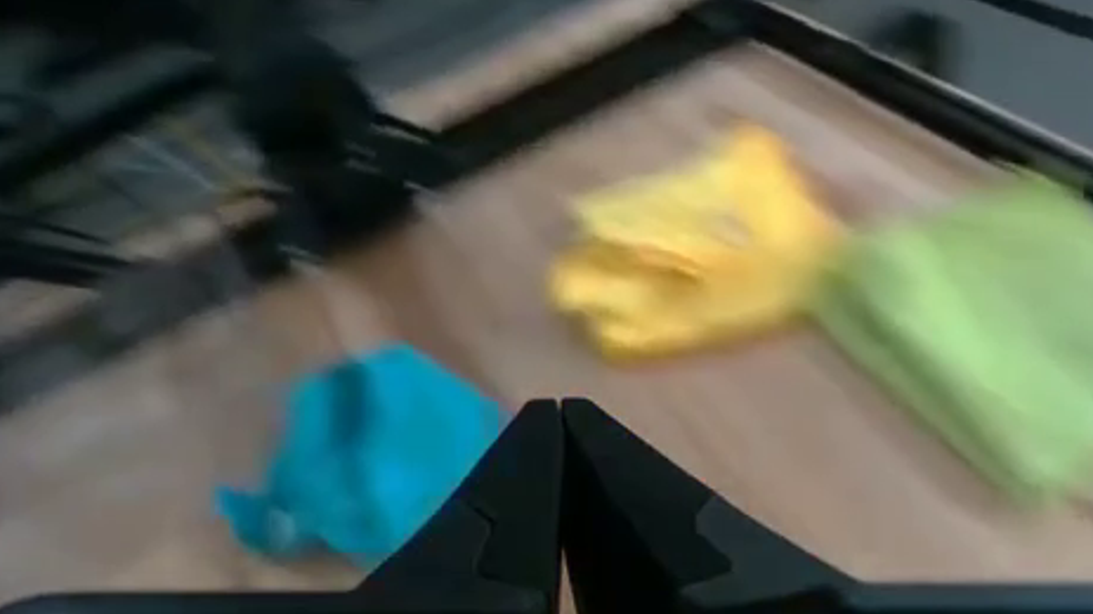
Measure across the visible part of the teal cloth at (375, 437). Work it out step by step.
Actual span ≈ 12.4 cm
Endpoints: (294, 552), (430, 362)
Span in the image = √((430 − 294)² + (552 − 362)²) = 234 px
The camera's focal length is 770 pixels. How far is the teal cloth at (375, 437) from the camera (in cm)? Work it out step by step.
Depth = focal length × actual span / span in the image = 770 × 12.4 / 234 = 40.8 cm
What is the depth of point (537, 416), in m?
0.099
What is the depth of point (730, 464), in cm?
38.1
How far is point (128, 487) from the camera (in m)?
0.490
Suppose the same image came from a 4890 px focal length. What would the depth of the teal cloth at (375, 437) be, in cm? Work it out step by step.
Depth = focal length × actual span / span in the image = 4890 × 12.4 / 234 = 259.1 cm
